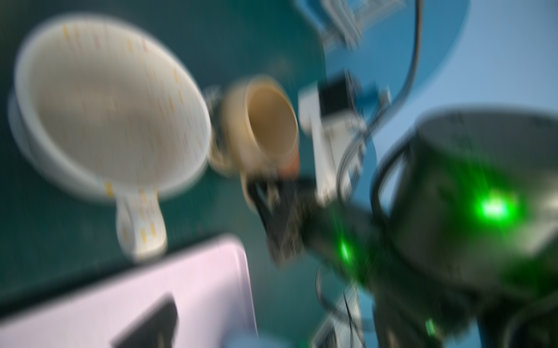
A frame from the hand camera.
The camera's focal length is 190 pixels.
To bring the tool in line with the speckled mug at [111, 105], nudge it left.
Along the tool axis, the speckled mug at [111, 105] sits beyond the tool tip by 12.6 cm.
